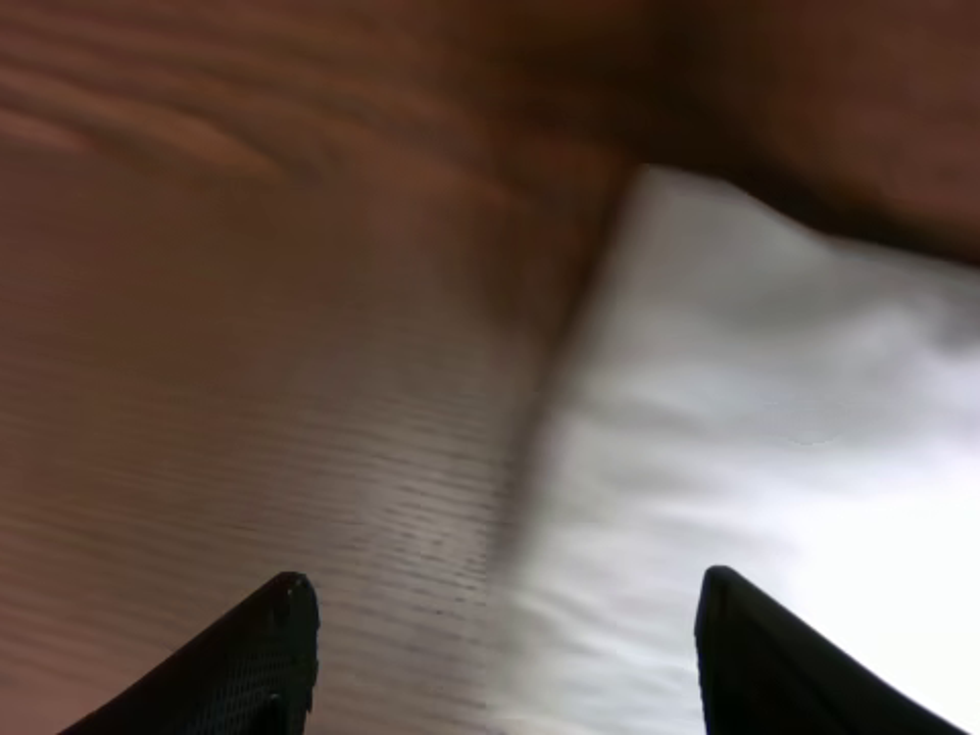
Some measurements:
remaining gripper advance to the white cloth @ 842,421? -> ~9.1cm
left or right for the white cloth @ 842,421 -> right
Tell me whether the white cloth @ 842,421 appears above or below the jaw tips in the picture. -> above
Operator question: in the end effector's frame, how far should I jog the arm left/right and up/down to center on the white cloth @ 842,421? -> 10.0cm to the right and 2.4cm down
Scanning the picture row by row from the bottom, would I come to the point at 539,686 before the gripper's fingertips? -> yes
